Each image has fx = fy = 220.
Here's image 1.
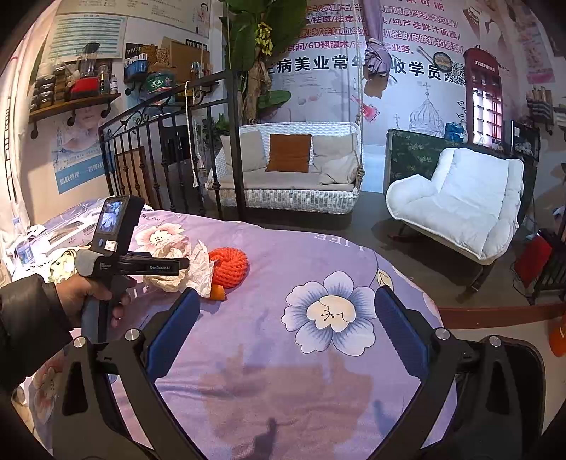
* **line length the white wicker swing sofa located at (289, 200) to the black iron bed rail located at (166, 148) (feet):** 3.5
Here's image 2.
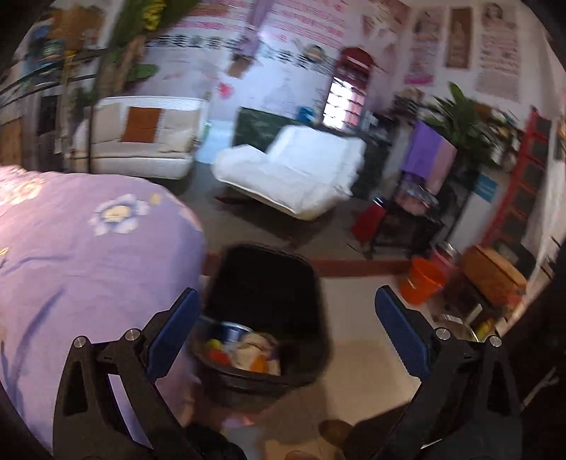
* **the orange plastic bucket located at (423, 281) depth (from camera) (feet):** 4.2
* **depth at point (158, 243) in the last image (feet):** 1.1
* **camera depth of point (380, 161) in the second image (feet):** 8.5
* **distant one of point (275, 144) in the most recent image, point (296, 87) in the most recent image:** point (296, 87) in the most recent image
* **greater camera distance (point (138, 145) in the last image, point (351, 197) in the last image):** point (351, 197) in the last image
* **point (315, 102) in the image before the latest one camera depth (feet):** 7.2
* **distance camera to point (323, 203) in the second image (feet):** 3.9
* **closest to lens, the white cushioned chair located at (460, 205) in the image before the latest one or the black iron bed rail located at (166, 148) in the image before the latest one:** white cushioned chair
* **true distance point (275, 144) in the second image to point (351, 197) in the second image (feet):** 4.1
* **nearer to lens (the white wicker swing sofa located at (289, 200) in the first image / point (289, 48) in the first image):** white wicker swing sofa located at (289, 200) in the first image
